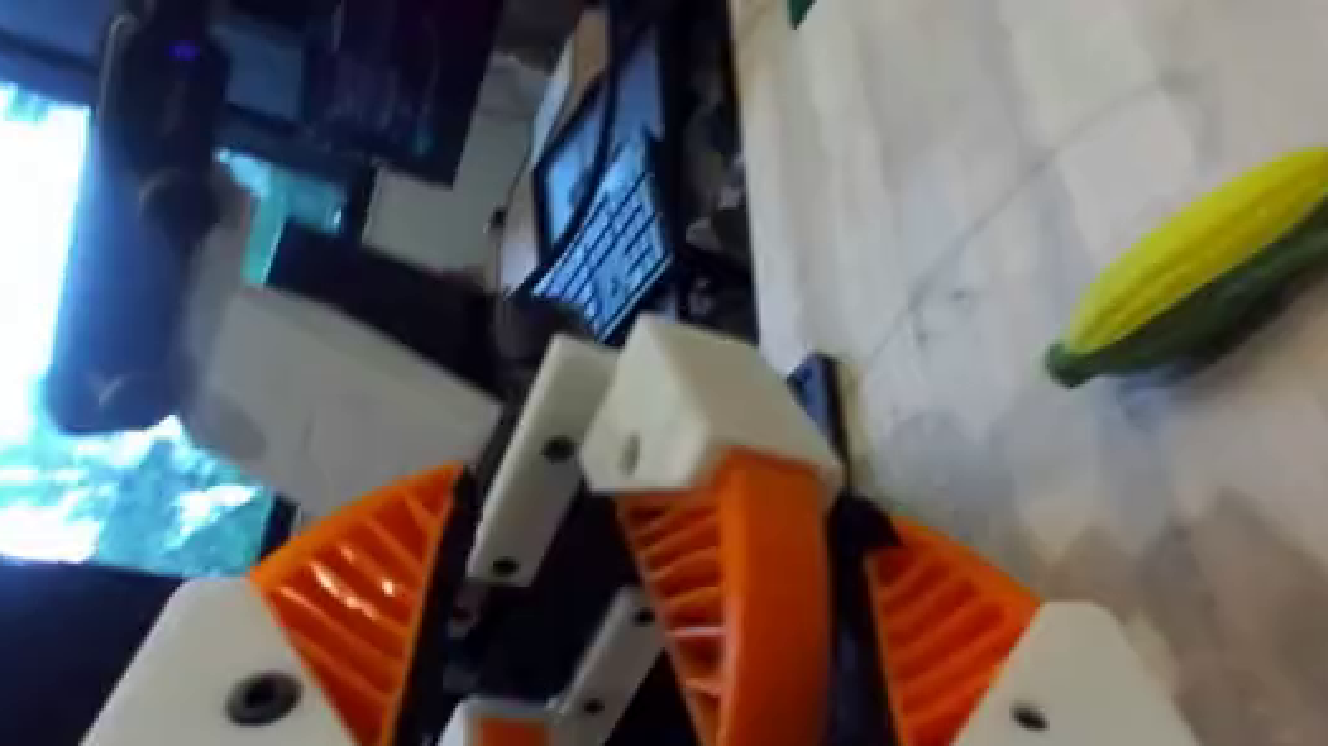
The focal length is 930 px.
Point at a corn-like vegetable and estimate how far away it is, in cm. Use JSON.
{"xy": [1207, 254], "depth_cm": 24.9}
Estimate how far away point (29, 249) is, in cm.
259.1
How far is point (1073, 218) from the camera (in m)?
0.34
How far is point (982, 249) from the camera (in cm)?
38.2
